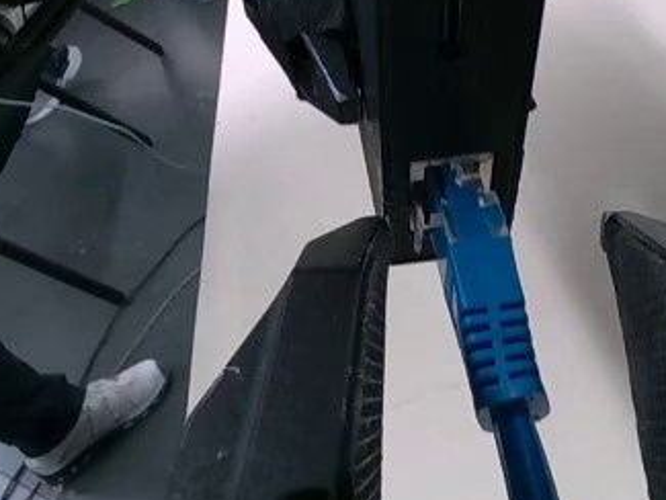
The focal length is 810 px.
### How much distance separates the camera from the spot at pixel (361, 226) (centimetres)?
9.4 centimetres

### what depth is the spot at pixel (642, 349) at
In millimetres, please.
88 millimetres

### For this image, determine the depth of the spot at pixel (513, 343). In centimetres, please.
9.5 centimetres

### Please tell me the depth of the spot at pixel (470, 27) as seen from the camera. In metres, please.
0.094 metres

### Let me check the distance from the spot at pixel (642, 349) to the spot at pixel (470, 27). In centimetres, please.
4.2 centimetres

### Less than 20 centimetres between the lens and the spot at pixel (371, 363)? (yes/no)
yes

